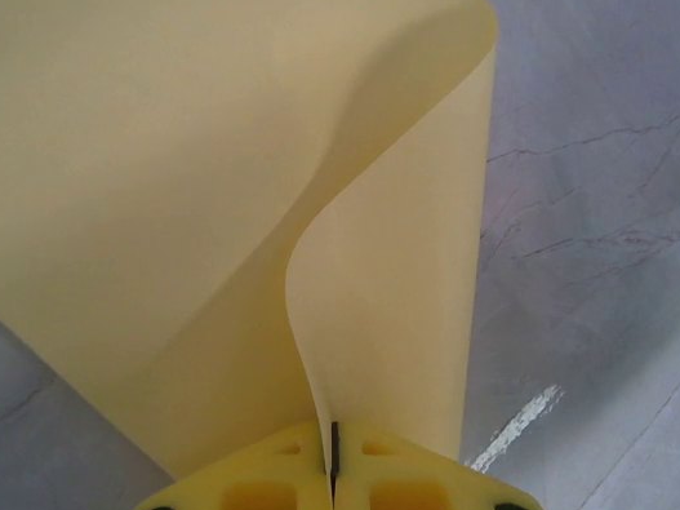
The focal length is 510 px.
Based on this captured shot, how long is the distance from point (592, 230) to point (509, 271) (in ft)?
0.10

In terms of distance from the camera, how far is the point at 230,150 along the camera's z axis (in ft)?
0.27

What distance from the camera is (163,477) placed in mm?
81

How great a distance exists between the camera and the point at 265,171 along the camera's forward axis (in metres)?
0.09

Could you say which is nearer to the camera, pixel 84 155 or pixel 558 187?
pixel 84 155

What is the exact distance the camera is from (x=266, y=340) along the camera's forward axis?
0.09 metres

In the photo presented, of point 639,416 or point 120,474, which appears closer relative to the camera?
point 120,474

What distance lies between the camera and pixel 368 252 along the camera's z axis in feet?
0.32

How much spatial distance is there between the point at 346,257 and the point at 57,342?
0.164ft

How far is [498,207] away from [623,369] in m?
0.07

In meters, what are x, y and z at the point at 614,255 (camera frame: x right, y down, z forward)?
(0.073, 0.000, 0.135)

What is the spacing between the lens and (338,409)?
9.7 cm

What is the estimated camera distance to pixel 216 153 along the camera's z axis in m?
0.08

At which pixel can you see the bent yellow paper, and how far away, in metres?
(181, 142), 0.080 metres

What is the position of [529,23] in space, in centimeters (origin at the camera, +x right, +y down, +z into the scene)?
(4.3, -5.3, 11.6)

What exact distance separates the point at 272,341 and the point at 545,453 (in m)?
0.08

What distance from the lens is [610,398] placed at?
138 mm

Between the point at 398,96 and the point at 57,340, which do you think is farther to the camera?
the point at 398,96
